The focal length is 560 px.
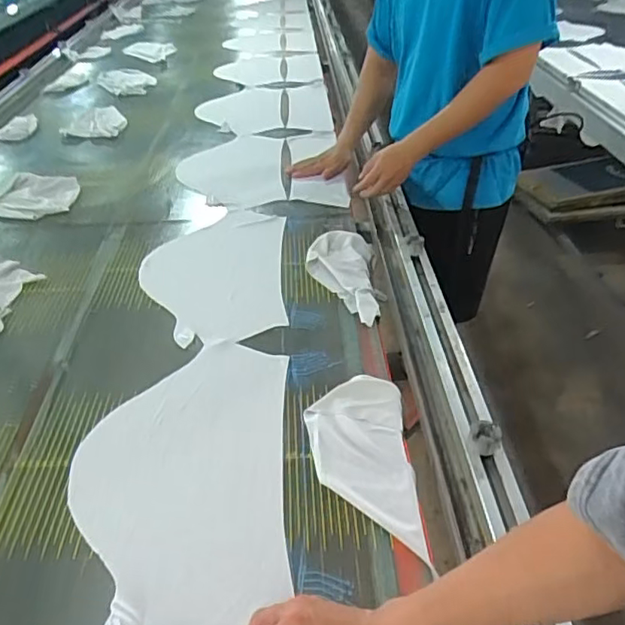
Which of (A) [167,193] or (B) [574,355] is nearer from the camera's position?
(A) [167,193]

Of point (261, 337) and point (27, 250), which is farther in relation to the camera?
point (27, 250)

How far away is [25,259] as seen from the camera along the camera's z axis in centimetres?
119.6

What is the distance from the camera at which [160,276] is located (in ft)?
3.677

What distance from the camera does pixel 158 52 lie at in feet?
8.175

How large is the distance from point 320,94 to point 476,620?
197.6 cm

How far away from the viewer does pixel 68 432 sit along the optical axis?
79.6 centimetres

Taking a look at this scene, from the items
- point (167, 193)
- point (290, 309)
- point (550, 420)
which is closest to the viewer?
point (290, 309)

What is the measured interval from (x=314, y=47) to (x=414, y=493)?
2309 millimetres

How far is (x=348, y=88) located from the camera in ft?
6.921

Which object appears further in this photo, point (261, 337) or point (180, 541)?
point (261, 337)

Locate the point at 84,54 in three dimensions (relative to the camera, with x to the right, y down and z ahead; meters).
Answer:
(-1.000, -1.129, 2.461)

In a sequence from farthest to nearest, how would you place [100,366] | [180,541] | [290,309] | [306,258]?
[306,258] → [290,309] → [100,366] → [180,541]

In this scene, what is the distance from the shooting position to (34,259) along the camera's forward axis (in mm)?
1201

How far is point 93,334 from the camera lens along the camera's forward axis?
3.129 ft

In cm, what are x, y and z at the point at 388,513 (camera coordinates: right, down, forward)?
(9.3, 24.8, 68.7)

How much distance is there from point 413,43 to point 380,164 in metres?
0.449

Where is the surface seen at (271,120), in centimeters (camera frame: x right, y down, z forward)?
(-14.0, -63.9, 190.0)

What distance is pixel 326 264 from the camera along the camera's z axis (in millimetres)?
1121

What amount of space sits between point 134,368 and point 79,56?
207.1cm

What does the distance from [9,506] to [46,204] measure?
85.6 cm

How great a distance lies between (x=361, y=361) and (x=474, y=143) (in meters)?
0.682

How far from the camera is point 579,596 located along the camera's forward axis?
427 mm
